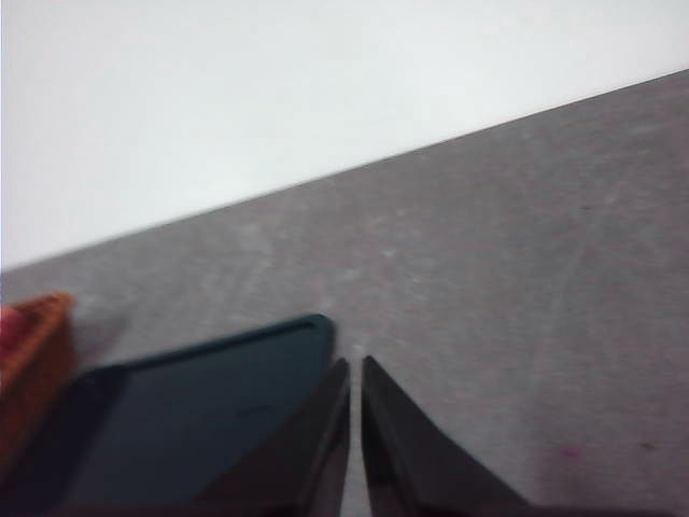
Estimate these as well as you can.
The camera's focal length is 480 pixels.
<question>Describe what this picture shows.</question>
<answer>A dark green tray sits on a grey speckled surface with part of an orange-brown container at the left edge, a white background behind, and dark gripper fingers at the bottom.</answer>
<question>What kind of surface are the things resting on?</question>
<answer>They are on a flat, grey, speckled surface.</answer>
<question>i need the depth for the point at pixel [190, 425]
Answer in centimetres. Roughly is fine.</question>
<answer>36</answer>
